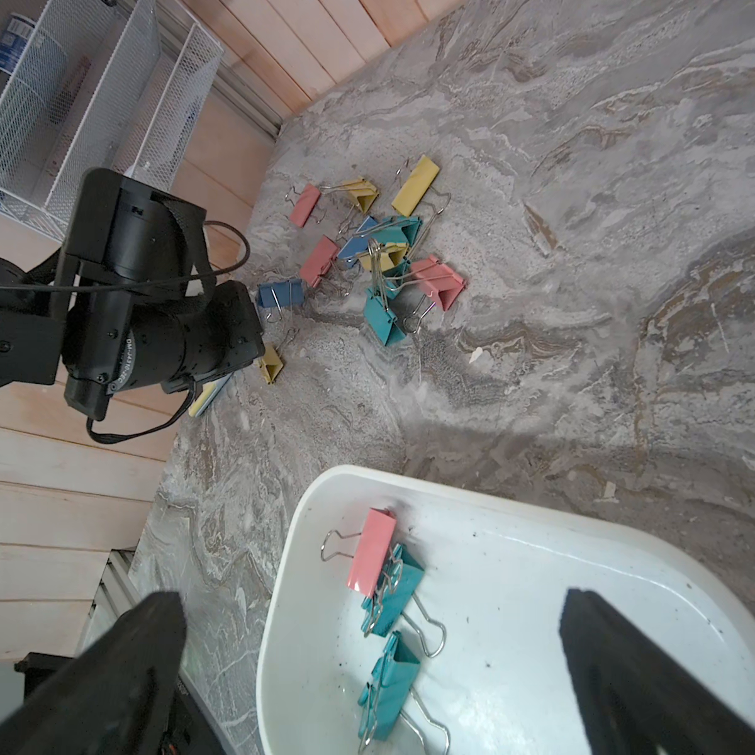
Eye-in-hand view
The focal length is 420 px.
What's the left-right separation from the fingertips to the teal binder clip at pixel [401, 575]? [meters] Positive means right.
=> 0.015
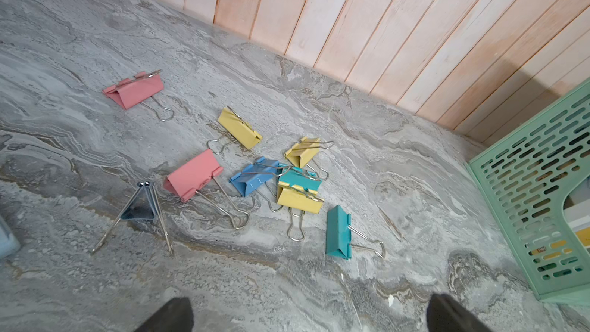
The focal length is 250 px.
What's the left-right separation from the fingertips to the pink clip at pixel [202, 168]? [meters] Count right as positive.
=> -0.103
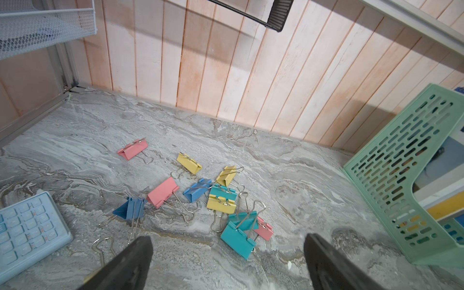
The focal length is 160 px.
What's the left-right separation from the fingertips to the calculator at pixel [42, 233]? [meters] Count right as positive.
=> -0.217
